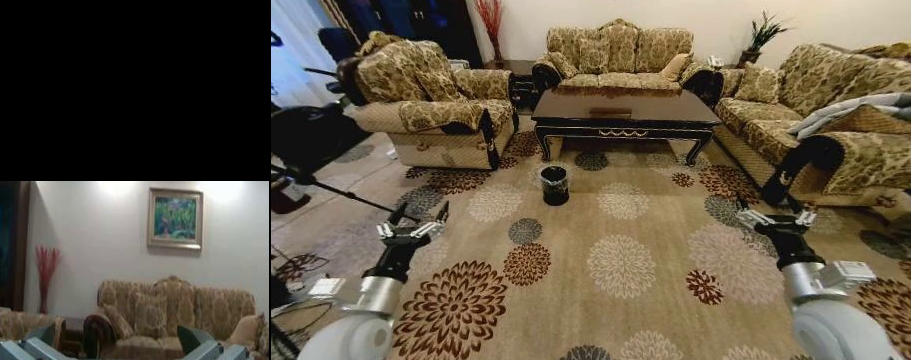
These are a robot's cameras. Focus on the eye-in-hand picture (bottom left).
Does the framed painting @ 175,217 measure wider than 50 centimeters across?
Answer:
yes
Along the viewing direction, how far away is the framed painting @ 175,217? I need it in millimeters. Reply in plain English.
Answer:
The z-distance from the camera to the framed painting @ 175,217 is 3744 millimeters.
